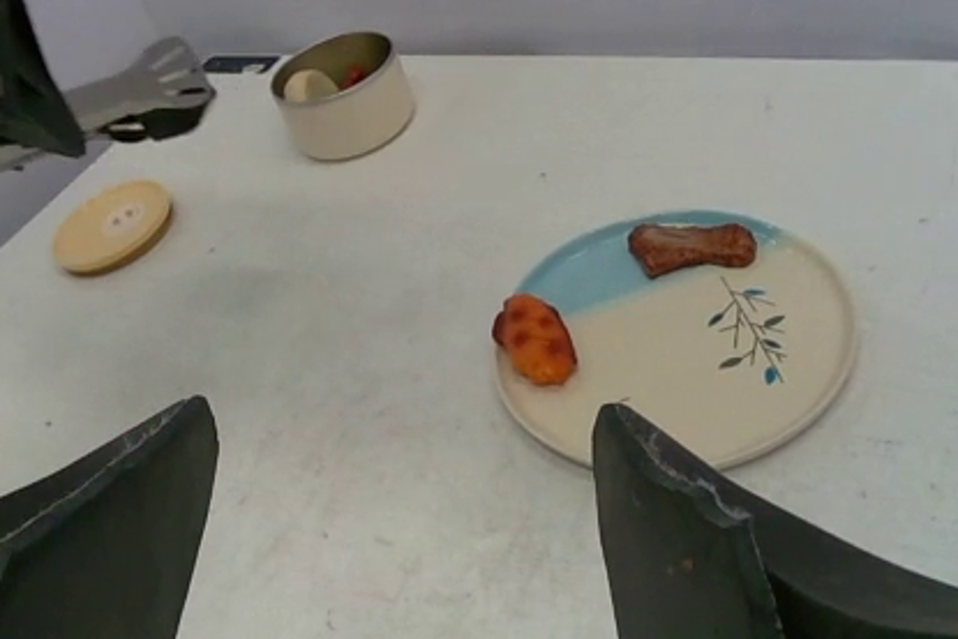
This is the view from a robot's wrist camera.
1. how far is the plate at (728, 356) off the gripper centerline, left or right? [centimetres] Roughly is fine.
17 centimetres to the right
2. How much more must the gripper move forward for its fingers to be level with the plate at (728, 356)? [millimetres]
227 millimetres
